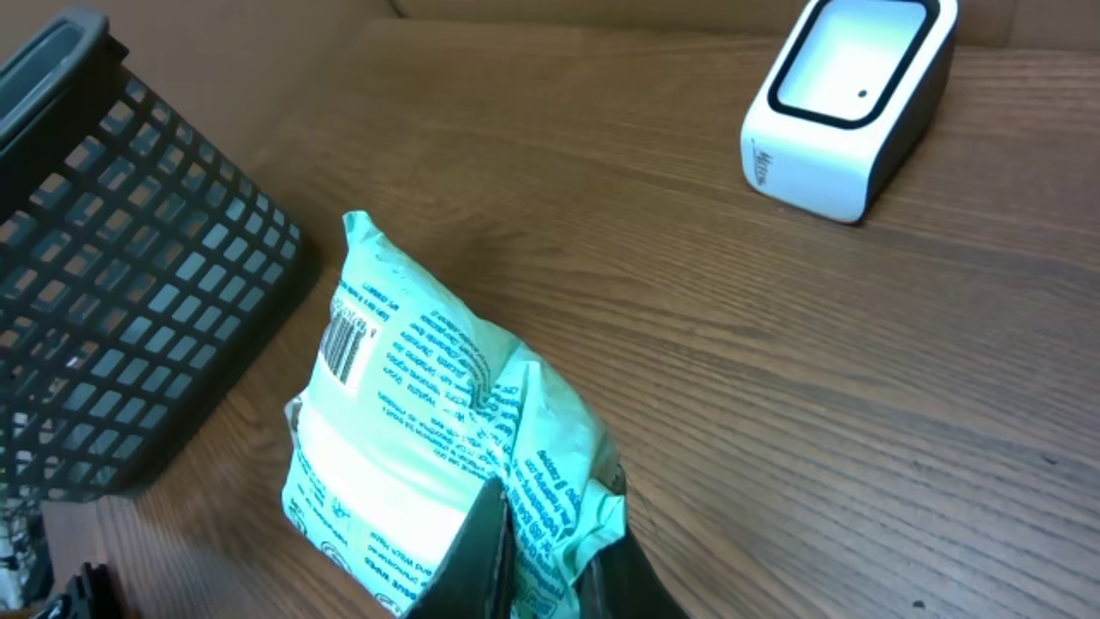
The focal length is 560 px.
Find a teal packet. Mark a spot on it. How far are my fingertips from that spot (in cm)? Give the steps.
Where the fingertips would meet: pixel (543, 511), depth ~ 9.5 cm
Teal packet: pixel (433, 410), depth ~ 10.4 cm
Ahead = object depth - fingertip depth = 10.4 - 9.5 = 0.9 cm
Right of the fingertips ~ -2.1 cm
Down from the fingertips ~ -1.6 cm
Total distance = sqrt(ahead**2 + right**2 + down**2) = sqrt(0.9**2 + (-2.1)**2 + (-1.6)**2) = 2.8 cm
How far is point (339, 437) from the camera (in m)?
0.117
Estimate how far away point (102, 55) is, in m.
0.400
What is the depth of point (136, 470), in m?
0.556
